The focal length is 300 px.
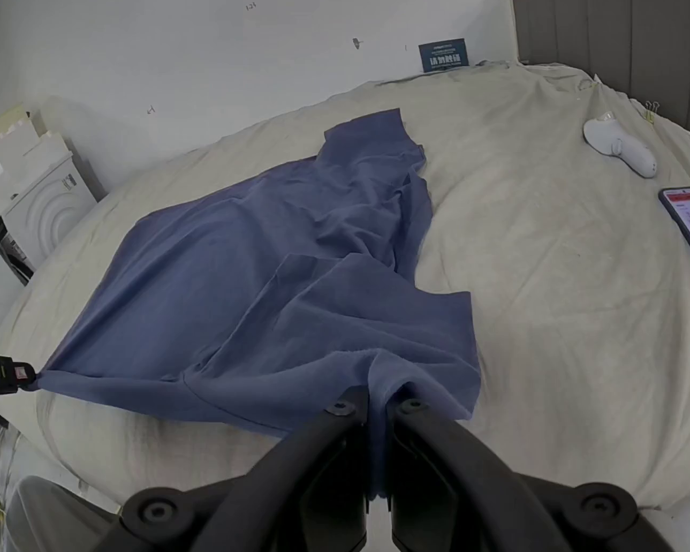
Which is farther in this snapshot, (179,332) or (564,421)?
(179,332)

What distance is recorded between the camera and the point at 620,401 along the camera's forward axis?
0.438 feet

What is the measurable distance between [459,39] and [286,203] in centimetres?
99.9

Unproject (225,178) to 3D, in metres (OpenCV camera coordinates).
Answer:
(-0.271, -0.212, 0.624)

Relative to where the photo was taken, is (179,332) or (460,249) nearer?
(460,249)

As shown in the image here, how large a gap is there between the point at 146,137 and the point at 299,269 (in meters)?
1.478

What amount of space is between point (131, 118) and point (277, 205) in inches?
54.30

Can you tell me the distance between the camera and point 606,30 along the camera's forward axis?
29.3 centimetres

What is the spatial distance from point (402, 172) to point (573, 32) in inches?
23.94

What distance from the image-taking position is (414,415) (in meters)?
0.080

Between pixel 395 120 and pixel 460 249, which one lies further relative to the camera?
pixel 395 120

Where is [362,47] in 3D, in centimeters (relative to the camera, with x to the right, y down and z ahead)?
(4.0, -83.0, 90.5)

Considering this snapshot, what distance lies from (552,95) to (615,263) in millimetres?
442

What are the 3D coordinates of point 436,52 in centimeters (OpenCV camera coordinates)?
(31.5, -82.1, 88.2)

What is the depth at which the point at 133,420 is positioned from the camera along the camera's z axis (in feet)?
0.856

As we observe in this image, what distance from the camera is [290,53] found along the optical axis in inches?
36.87

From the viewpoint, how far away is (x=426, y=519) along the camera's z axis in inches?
2.61

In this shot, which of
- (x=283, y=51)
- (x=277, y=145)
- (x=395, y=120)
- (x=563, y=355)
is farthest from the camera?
(x=283, y=51)

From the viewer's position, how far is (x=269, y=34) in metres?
0.885

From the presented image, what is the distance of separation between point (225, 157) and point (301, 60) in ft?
1.762

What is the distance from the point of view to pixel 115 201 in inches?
39.89

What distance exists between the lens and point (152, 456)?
229 millimetres

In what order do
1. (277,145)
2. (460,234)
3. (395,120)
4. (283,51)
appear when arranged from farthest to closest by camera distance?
1. (283,51)
2. (277,145)
3. (395,120)
4. (460,234)
